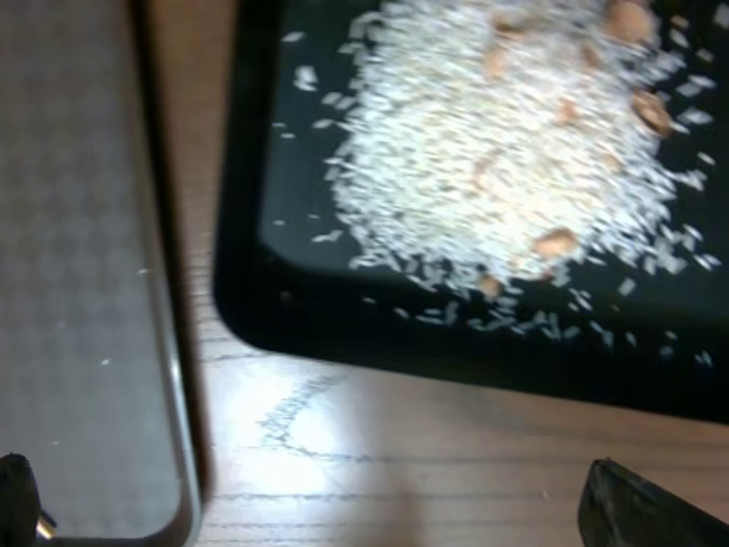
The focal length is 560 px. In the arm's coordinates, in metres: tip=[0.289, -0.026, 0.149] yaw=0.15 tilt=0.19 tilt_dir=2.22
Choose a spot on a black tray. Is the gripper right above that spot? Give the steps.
Black tray: at (304, 307)
Where the gripper would land: (336, 288)
Gap right in the image ≈ -0.015 m
Gap up in the image ≈ -0.010 m
Image right, in the arm's axes = (cos(yaw), sin(yaw)) = (cos(0.15), sin(0.15)) = (0.989, 0.149)
Image up, in the arm's axes = (-sin(yaw), cos(yaw)) = (-0.149, 0.989)
Move = gap right × image right + gap up × image up = -0.015 × (0.989, 0.149) + (-0.010) × (-0.149, 0.989) = (-0.013, -0.012) m
Target = tip + move = (0.289, -0.026) + (-0.013, -0.012) = (0.276, -0.038) m
Length of the move = √((-0.013)² + (-0.012)²) = 0.018 m
Lined up (within 0.02 m)? 0.018 < 0.02, so yes
